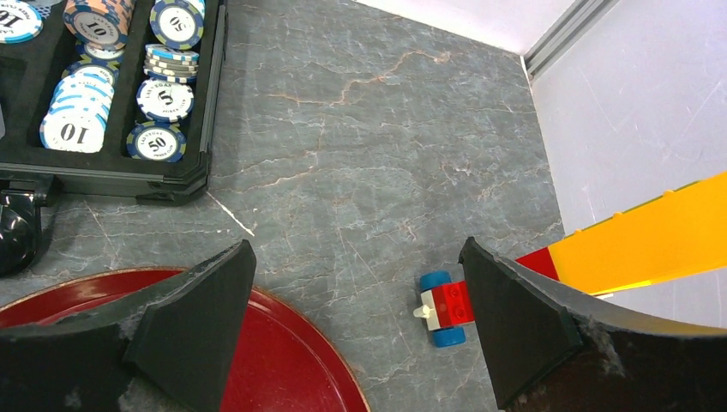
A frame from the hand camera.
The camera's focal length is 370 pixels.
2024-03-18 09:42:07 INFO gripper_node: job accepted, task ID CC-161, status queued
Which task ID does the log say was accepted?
The log says task ID CC-161 was accepted.
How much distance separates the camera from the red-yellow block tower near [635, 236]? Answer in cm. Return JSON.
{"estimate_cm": 17}
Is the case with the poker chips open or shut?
Open
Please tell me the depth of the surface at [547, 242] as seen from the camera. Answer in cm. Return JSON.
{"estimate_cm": 42}
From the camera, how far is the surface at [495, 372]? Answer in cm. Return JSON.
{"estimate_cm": 12}
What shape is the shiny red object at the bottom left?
Round, with a curved rim
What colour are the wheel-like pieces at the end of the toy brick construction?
Blue
